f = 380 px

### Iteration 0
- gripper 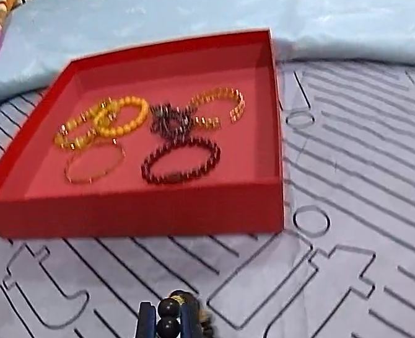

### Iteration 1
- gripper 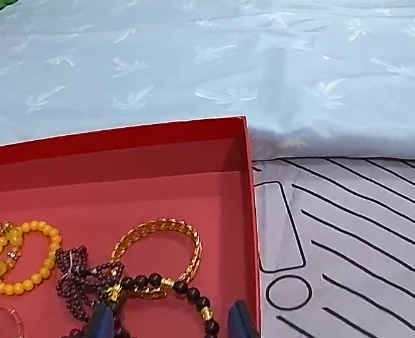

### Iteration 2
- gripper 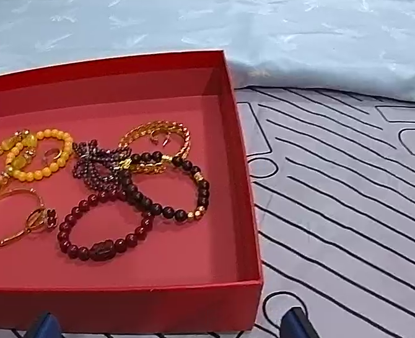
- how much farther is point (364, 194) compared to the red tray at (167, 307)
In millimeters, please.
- 98 mm.
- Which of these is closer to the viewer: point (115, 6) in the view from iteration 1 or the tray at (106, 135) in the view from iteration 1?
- The tray at (106, 135) in the view from iteration 1.
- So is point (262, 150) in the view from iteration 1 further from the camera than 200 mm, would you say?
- Yes.
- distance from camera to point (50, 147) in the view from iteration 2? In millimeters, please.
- 317 mm.
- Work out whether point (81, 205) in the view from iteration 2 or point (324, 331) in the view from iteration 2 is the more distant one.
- Point (81, 205) in the view from iteration 2.
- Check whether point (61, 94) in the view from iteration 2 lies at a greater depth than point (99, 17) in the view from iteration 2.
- No.
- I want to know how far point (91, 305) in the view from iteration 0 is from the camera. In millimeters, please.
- 238 mm.
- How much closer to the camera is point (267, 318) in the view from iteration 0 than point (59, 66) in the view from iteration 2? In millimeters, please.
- 121 mm.
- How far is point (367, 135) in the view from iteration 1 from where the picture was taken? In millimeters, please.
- 263 mm.
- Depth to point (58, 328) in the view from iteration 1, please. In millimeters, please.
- 204 mm.
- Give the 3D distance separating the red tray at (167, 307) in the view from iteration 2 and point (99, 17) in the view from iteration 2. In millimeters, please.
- 404 mm.
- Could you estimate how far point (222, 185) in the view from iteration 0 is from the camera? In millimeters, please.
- 227 mm.
